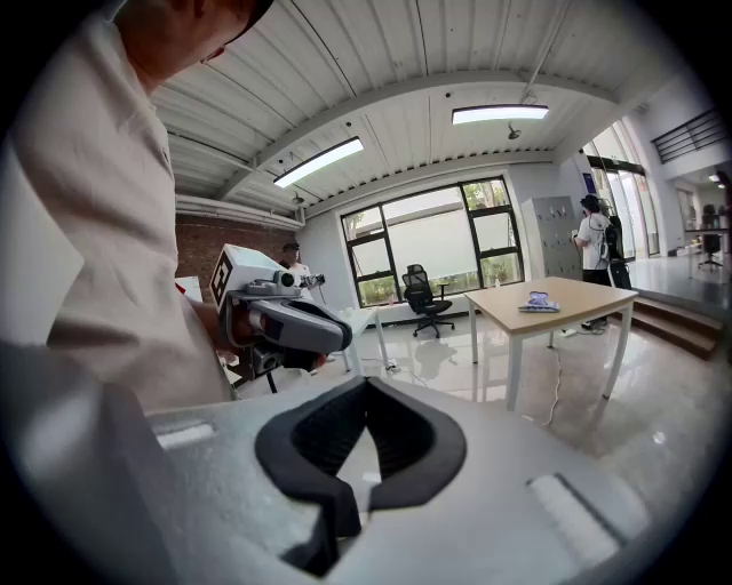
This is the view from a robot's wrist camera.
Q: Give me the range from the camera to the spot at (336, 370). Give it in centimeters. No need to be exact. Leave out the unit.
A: 223
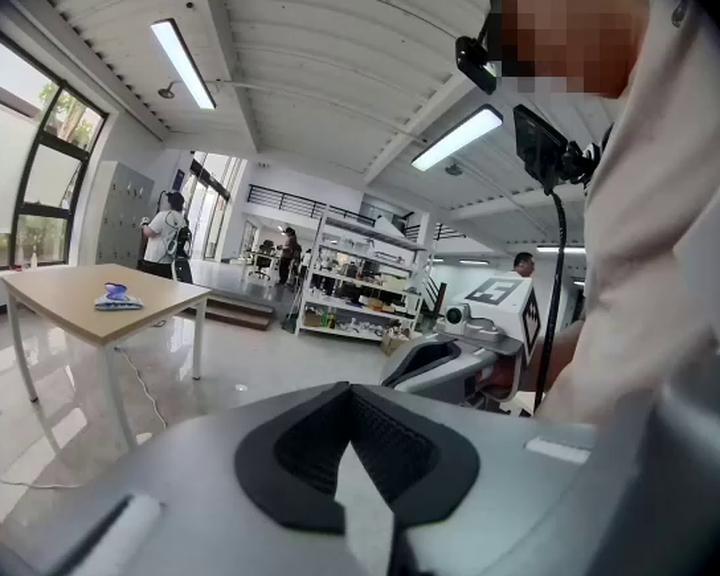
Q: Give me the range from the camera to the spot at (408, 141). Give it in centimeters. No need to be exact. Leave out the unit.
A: 196
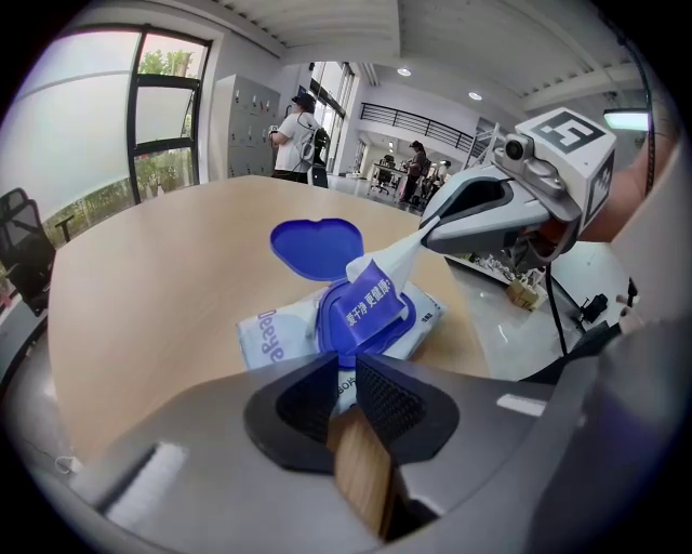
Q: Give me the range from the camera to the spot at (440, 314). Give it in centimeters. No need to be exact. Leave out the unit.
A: 19
